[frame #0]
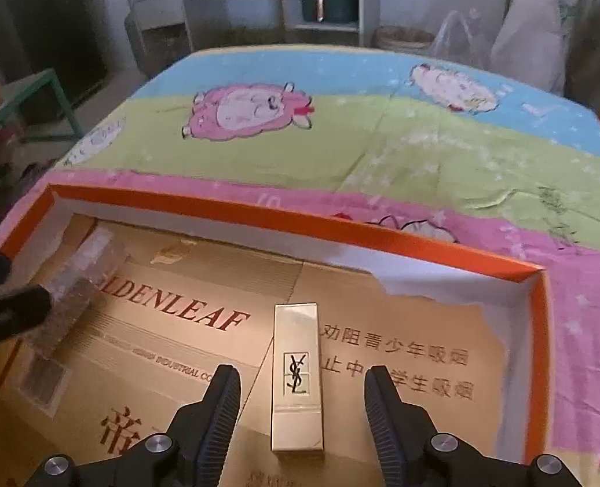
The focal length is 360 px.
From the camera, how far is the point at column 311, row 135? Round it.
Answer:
26 cm
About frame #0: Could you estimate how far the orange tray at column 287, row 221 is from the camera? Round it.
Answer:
16 cm
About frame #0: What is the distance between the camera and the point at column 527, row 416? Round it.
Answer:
10 cm
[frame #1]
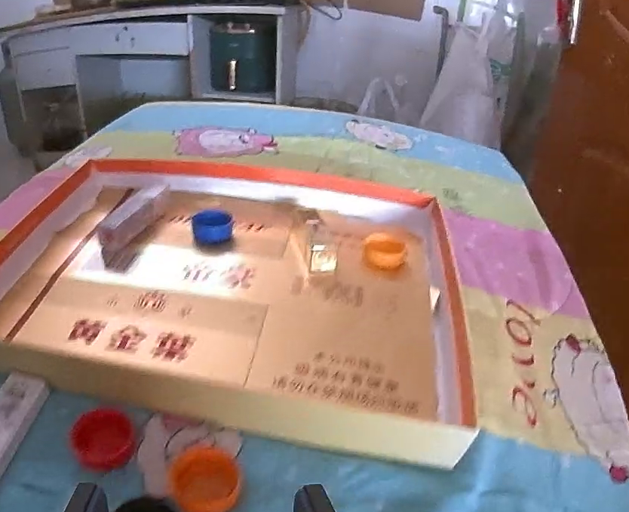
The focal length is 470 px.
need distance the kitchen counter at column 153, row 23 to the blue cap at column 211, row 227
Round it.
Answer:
152 cm
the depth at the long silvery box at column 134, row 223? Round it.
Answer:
33 cm
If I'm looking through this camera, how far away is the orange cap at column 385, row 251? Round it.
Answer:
34 cm
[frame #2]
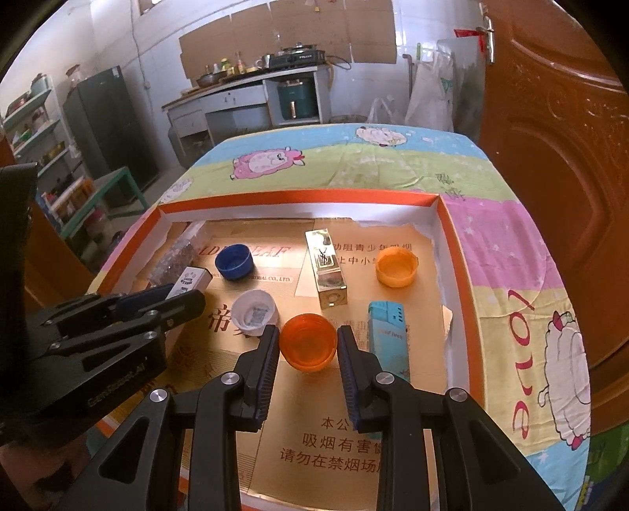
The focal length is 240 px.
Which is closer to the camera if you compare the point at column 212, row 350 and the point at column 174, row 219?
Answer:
the point at column 212, row 350
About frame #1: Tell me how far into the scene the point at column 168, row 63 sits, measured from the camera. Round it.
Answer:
186 cm
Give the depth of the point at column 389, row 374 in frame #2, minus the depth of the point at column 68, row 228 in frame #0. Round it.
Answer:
-14 cm
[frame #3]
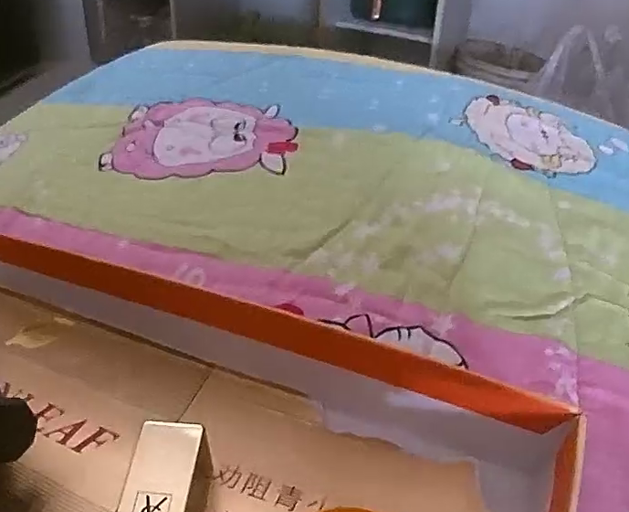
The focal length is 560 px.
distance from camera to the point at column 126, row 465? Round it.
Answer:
15 cm
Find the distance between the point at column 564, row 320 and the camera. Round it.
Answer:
21 cm
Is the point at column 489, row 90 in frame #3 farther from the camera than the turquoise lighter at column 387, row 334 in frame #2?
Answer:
yes
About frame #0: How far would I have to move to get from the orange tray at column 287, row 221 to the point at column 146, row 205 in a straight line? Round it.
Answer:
9 cm
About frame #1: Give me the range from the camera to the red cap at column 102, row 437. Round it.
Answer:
19 cm
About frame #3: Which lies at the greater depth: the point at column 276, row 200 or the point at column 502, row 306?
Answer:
the point at column 276, row 200
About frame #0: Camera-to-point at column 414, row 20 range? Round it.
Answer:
145 cm
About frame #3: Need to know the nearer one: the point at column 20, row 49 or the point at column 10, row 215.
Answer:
the point at column 10, row 215
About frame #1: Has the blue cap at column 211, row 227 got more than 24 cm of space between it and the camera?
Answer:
yes
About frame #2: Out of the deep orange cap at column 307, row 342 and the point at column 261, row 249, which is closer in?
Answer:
the deep orange cap at column 307, row 342
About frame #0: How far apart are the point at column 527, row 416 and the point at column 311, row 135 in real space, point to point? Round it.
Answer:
22 cm
